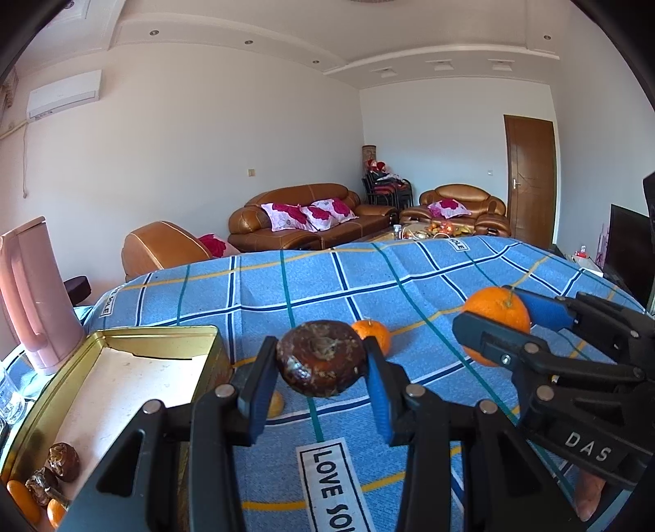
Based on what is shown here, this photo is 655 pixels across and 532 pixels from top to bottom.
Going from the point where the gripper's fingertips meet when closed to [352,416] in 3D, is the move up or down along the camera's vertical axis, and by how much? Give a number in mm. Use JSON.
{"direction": "down", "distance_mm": 76}

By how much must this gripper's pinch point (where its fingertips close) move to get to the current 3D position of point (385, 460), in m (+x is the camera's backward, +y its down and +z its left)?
(-0.007, 0.092, -0.045)

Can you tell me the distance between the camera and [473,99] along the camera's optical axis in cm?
262.9

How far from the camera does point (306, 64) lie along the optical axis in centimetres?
269.3

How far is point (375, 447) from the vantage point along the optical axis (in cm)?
15.0

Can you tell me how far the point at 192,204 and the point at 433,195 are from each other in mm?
3273

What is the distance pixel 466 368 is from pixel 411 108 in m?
4.577

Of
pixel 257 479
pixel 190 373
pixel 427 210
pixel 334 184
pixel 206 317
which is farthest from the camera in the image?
pixel 334 184

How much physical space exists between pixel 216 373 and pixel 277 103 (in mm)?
3437

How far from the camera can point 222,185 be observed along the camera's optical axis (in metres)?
2.422

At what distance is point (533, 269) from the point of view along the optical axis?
309mm

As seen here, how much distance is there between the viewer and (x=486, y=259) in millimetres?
373

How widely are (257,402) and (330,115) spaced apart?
423.3 cm

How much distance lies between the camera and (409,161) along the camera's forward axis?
374.4 cm

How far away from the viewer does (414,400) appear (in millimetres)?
72

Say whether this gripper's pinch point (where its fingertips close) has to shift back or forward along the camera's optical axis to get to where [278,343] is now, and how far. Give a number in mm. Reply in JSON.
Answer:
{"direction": "back", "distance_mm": 22}

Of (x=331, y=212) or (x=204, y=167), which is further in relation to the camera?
(x=331, y=212)

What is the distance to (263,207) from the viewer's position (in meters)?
2.485

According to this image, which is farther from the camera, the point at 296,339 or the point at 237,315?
the point at 237,315

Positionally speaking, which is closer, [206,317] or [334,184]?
[206,317]

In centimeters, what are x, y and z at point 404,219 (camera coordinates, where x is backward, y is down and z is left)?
(-321.2, -82.6, -114.5)

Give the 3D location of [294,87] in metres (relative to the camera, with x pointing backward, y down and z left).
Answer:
(-2.736, -2.689, 0.365)

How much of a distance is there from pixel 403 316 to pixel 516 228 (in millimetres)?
4194

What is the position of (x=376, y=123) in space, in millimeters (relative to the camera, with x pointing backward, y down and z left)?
(-3836, -2838, -1029)

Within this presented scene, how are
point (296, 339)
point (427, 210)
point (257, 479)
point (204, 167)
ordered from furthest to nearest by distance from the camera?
point (427, 210) → point (204, 167) → point (257, 479) → point (296, 339)

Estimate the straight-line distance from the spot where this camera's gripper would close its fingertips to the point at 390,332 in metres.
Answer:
0.169

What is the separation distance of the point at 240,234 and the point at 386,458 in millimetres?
2541
